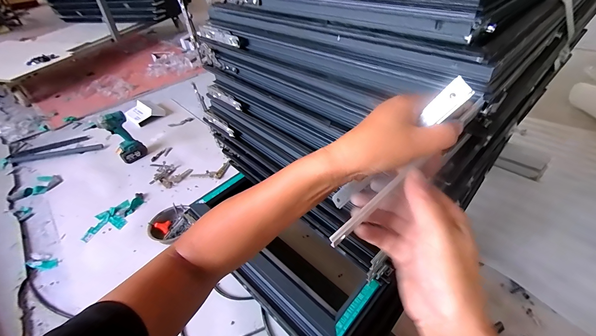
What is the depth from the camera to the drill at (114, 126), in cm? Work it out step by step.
Edge pixels: (100, 116), (136, 160)
Actual size parallel to the image plane: about 28.3 cm
Apparent size = sqrt((136 - 100)^2 + (160 - 116)^2) = 57 px
Focal length: about 270 px
Depth = focal length * actual size / apparent size = 270 * 28.3 / 57 = 134.1 cm
